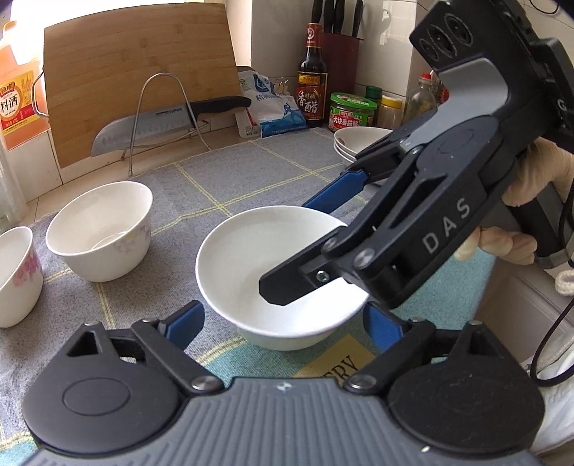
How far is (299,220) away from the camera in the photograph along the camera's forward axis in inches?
7.77

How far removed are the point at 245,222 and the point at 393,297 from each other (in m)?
0.141

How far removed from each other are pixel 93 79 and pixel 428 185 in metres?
0.448

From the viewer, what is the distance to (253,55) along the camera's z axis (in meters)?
0.486

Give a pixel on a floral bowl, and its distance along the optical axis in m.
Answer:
[100, 229], 0.230 m

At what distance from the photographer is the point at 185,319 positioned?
0.374 ft

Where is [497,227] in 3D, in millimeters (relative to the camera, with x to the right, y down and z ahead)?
(122, -8, 117)

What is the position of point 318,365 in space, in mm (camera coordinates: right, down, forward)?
(23, 83, 163)

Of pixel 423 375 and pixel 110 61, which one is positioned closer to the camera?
pixel 423 375

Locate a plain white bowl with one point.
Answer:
(247,251)

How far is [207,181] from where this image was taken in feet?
1.140

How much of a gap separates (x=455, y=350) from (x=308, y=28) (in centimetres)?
60.4

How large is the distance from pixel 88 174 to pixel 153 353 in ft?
1.503

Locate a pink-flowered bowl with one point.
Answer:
[14, 272]

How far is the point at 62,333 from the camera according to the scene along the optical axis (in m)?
0.154

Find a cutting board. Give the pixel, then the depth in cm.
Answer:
(140, 72), 32.0 cm

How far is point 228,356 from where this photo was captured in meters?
0.165

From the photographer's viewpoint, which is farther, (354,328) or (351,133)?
(351,133)

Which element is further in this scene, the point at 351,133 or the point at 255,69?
the point at 255,69

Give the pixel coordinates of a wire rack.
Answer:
(161,118)

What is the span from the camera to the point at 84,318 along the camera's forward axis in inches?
6.72

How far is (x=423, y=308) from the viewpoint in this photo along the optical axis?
19.8cm
